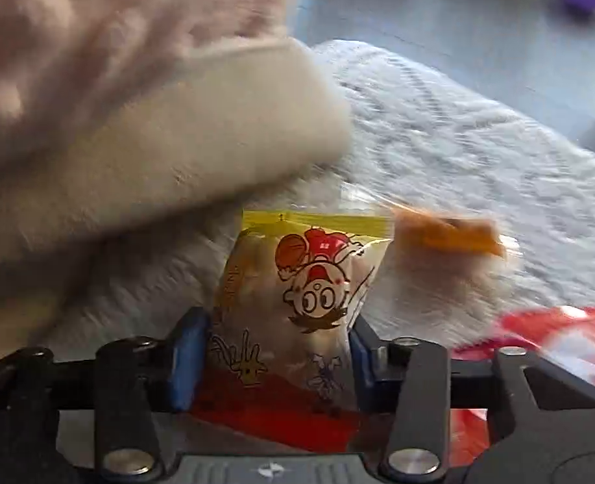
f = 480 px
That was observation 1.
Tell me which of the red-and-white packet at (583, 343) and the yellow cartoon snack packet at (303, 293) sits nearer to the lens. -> I'd say the yellow cartoon snack packet.
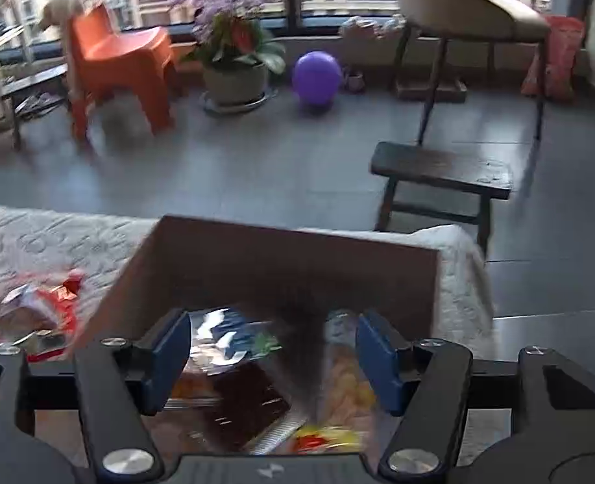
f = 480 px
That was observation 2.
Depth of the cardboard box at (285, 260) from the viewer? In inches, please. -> Maybe 12.5 inches.
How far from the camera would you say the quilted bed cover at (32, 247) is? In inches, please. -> Depth: 15.9 inches.
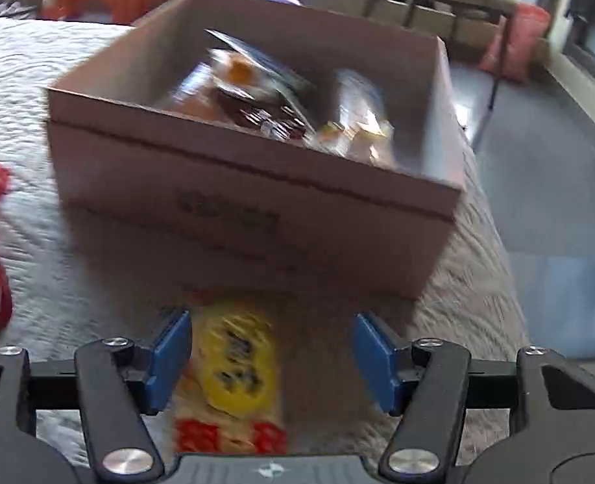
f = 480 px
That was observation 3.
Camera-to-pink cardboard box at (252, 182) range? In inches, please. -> I'd say 8.1 inches.
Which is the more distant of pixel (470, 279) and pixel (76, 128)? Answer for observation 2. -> Pixel (76, 128).
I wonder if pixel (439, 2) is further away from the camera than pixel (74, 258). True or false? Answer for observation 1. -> true
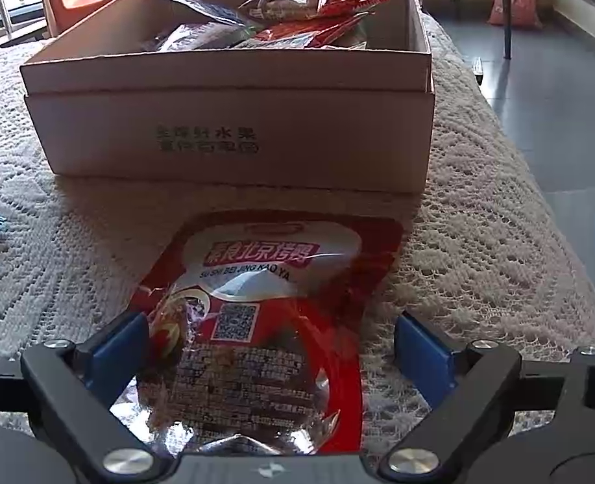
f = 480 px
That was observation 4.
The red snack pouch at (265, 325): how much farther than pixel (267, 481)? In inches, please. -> The red snack pouch at (265, 325) sits 2.8 inches further back.
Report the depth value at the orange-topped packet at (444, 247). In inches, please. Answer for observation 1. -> About 7.2 inches from the camera.
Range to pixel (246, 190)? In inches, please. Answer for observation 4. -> That's 8.9 inches.
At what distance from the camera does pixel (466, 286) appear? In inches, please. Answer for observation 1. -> I'd say 7.4 inches.
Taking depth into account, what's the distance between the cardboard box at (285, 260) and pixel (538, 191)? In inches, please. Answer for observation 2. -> Around 51.1 inches, point to point.
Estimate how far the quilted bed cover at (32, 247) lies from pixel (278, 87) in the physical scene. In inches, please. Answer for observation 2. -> About 66.2 inches apart.
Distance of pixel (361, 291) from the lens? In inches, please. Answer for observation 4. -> 6.3 inches from the camera.
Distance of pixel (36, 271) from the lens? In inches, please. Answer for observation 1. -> The depth is 6.3 inches.
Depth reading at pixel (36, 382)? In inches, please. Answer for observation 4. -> Looks like 2.9 inches.
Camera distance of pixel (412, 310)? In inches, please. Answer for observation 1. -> It's 7.2 inches away.
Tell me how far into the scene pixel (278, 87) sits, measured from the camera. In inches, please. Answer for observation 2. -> That's 76.5 inches.
